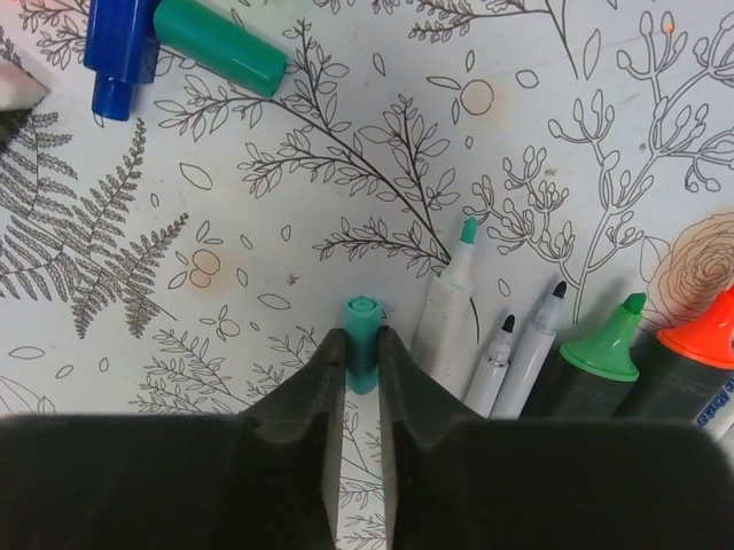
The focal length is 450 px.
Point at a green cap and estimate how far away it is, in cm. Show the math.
Position in the image: (187, 25)
Opposite edges: (207, 66), (231, 22)
Apparent size = sqrt((231 - 207)**2 + (66 - 22)**2) = 50 px
Actual size ~ 1.2 cm
Distance from the camera = focal length * actual size / apparent size = 450 * 1.2 / 50 = 10.8 cm
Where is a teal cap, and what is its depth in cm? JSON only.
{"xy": [362, 312], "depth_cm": 13.9}
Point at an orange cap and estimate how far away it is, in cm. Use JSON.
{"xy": [702, 340], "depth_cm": 13.8}
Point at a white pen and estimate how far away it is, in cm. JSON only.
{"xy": [490, 372], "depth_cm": 15.0}
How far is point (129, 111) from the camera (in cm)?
11.7
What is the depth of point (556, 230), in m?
0.137
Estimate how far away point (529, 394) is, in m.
0.155
